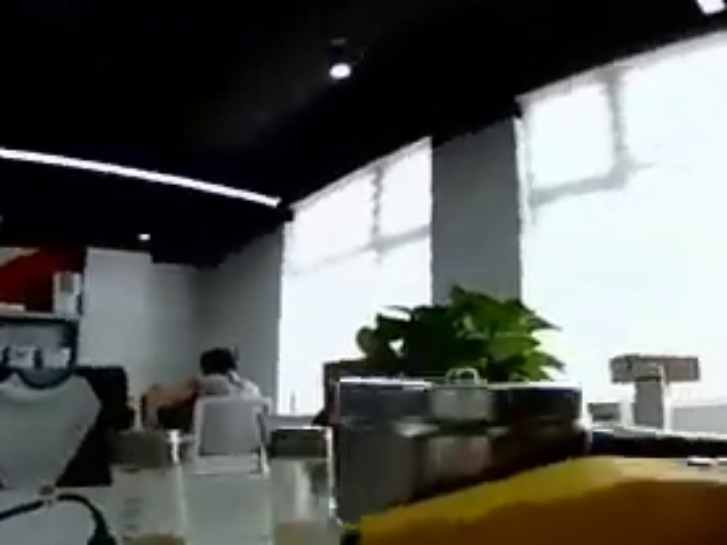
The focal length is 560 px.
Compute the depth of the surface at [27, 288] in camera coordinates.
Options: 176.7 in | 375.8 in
176.7 in
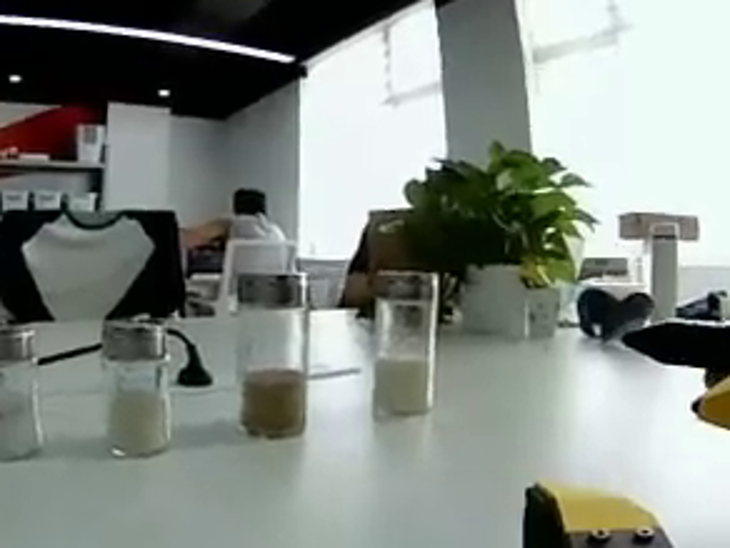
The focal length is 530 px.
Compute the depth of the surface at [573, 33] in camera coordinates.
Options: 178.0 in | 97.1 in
97.1 in
